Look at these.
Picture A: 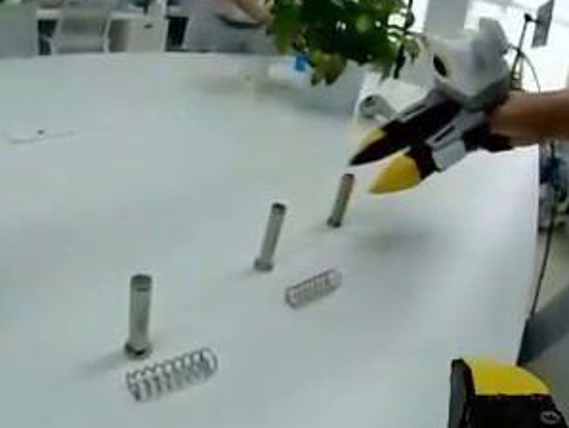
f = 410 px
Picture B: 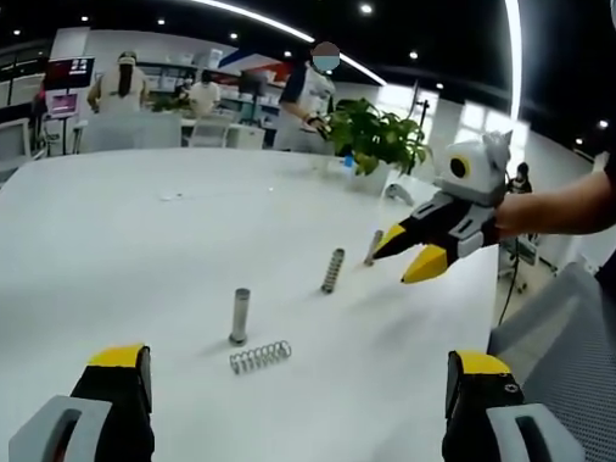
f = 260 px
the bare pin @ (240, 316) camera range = 7.6 inches
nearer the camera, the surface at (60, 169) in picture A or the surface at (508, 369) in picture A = The surface at (508, 369) in picture A
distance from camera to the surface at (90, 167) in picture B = 21.4 inches
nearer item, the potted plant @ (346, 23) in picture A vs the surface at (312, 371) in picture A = The surface at (312, 371) in picture A
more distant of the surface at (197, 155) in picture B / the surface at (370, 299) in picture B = The surface at (197, 155) in picture B
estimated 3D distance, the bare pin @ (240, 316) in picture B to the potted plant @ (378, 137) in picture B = 30.8 inches
